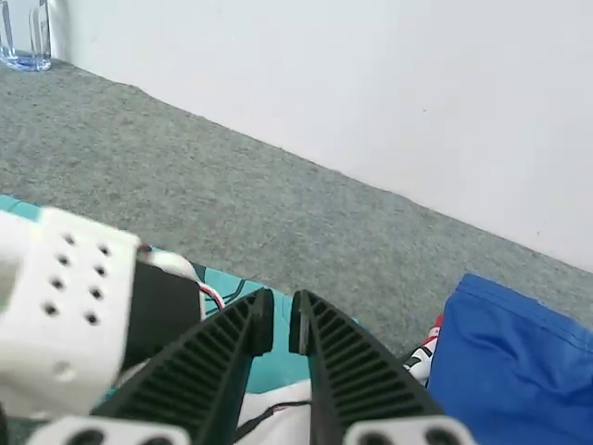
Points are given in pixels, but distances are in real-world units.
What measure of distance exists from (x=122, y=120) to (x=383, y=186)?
0.375 meters

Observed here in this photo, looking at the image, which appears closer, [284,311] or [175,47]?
[284,311]

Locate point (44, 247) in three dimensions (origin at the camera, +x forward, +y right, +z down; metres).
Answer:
(0.120, -0.075, 0.007)

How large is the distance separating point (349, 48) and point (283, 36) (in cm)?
8.7

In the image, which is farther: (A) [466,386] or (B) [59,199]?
(B) [59,199]

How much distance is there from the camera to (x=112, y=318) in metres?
0.119

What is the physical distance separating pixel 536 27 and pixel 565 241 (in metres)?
0.287

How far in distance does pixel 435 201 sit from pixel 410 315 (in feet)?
0.737

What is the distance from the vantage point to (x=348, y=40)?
0.509m

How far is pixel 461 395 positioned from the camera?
294mm

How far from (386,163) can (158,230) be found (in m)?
0.321

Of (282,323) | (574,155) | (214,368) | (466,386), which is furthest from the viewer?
(574,155)

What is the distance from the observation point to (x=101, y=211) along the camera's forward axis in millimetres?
427

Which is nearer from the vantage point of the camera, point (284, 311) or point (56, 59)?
point (284, 311)

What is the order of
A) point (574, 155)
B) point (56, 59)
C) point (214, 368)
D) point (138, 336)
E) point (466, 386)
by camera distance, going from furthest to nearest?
point (56, 59), point (574, 155), point (466, 386), point (138, 336), point (214, 368)

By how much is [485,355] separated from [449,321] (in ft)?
0.116

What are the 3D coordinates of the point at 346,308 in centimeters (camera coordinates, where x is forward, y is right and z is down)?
(41.0, 4.2, 8.4)

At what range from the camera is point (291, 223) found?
0.492 meters

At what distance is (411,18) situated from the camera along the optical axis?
0.476m

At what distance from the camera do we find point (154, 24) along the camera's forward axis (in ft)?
1.879

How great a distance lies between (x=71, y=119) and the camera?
545 mm

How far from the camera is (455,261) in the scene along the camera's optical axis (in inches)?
20.38

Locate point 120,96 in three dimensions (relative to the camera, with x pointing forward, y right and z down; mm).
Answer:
(619, -271, -186)
